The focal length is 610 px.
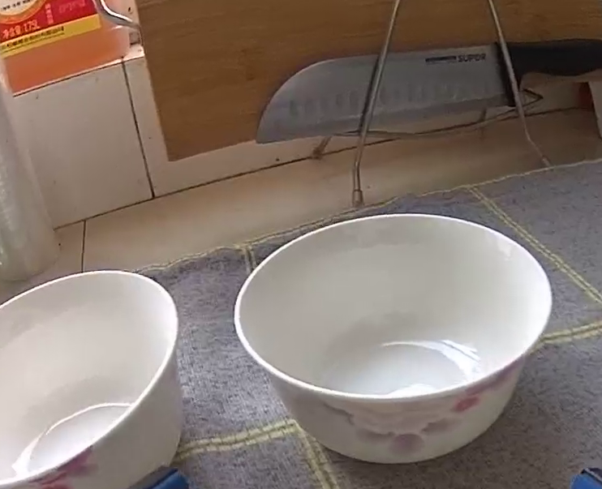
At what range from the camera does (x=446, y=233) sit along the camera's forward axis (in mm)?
243

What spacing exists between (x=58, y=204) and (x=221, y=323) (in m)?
0.218

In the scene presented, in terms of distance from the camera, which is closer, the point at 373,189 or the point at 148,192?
the point at 373,189

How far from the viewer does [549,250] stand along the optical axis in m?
0.311

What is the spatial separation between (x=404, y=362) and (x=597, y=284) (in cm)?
11.7

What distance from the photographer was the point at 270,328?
0.221 metres

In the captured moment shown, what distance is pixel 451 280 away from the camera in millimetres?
243

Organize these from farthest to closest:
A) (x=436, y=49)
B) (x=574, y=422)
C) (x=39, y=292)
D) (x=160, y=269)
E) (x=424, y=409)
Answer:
(x=436, y=49) > (x=160, y=269) > (x=39, y=292) > (x=574, y=422) > (x=424, y=409)

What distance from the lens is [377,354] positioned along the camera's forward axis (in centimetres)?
24.9

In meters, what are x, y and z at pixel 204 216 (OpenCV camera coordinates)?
(-0.066, -0.020, 0.410)

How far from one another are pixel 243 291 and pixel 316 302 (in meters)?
0.036

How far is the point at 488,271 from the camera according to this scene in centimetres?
22.9

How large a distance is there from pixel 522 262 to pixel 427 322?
5.3 cm

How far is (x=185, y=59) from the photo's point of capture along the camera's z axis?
35.1 cm

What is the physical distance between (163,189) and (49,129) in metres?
0.101

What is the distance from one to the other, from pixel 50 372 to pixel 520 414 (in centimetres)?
19.3

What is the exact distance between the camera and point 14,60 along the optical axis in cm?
38.5

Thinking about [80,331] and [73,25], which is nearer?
[80,331]

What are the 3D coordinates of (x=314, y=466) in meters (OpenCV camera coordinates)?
(0.004, 0.079, 0.207)

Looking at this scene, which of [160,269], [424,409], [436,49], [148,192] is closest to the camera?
[424,409]

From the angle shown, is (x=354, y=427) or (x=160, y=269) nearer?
(x=354, y=427)

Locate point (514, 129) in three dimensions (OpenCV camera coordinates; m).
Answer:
(0.178, -0.102, 0.485)

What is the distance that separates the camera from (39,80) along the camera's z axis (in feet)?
1.304
